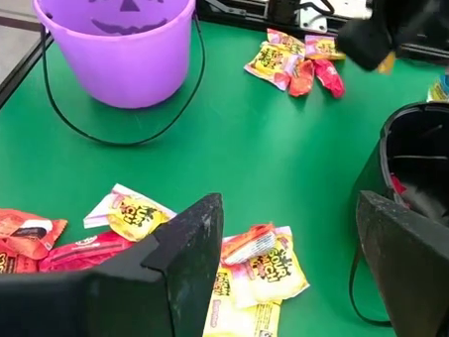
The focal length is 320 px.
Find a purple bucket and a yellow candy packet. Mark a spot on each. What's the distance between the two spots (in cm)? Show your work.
Purple bucket: at (116, 23), depth: about 46.9 cm
Yellow candy packet: at (269, 278), depth: about 33.1 cm
Difference across the image: about 39.0 cm
Depth difference = 46.9 - 33.1 = 13.8 cm
Distance = sqrt(difference across the image^2 + depth difference^2) = sqrt(39.0^2 + 13.8^2) = 41.4 cm
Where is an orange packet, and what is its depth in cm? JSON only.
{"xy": [22, 231], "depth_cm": 30.4}
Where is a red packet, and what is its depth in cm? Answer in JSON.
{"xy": [330, 78], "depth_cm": 51.4}
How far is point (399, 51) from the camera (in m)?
0.596
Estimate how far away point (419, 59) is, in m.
0.607
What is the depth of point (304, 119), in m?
0.479
